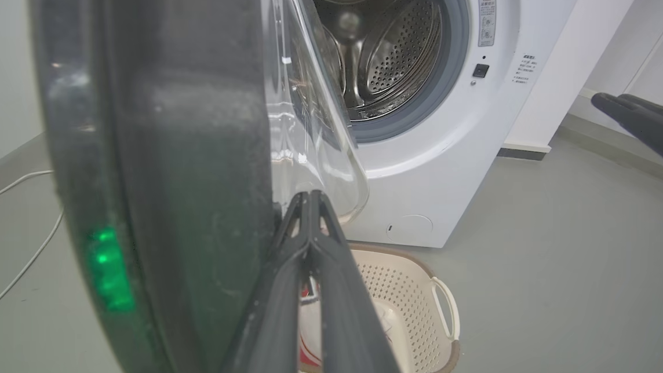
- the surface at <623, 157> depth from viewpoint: 57 in.
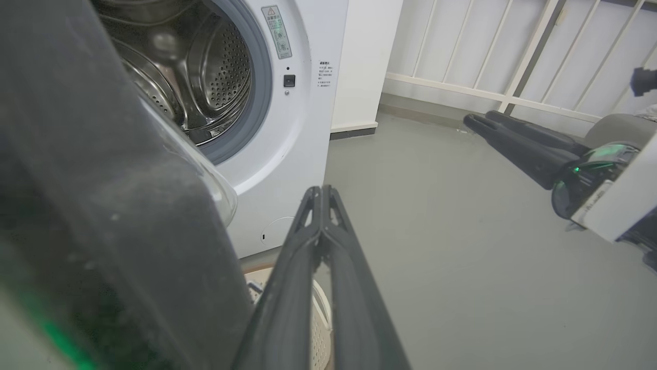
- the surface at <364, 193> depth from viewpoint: 40 in.
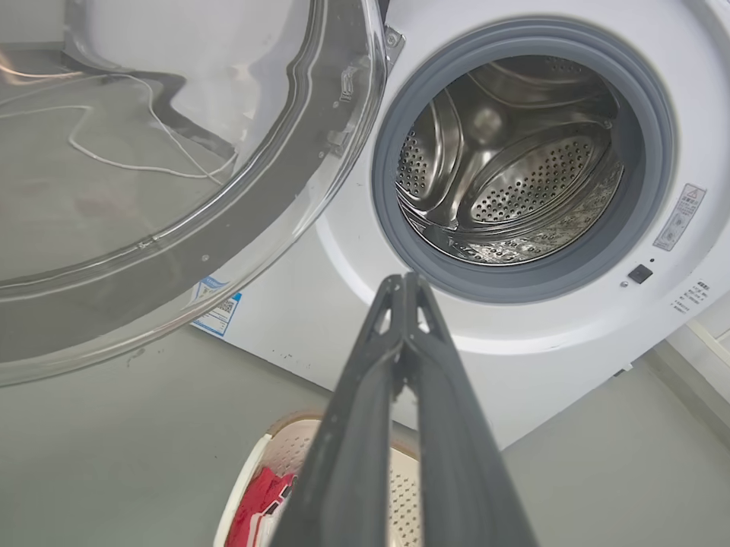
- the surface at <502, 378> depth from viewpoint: 22 in.
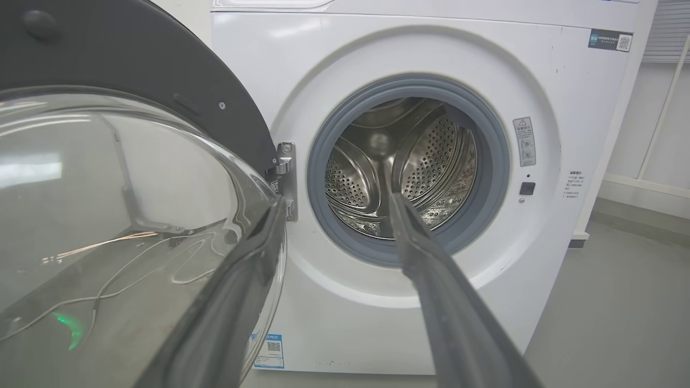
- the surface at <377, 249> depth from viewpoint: 20 in.
